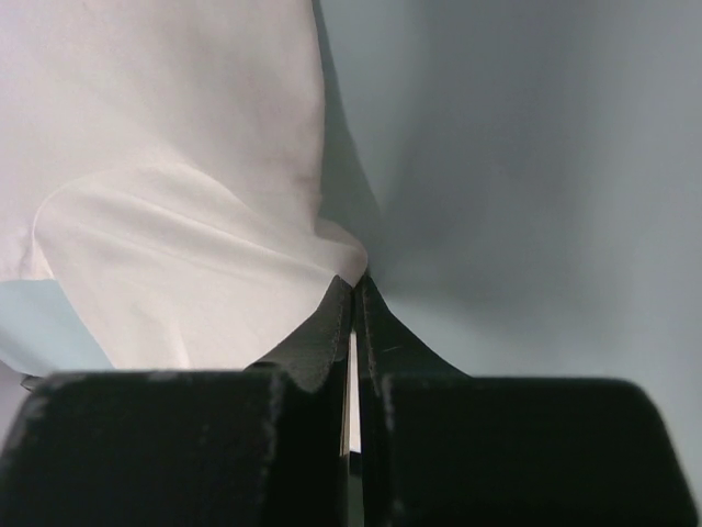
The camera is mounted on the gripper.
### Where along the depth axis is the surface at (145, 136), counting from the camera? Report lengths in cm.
16.5

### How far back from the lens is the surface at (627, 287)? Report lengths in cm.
10.7

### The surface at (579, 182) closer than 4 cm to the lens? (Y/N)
N.

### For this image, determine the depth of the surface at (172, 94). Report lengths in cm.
14.9

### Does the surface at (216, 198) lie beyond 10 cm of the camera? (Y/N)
Y.

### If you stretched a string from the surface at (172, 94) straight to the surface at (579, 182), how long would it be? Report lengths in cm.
13.2

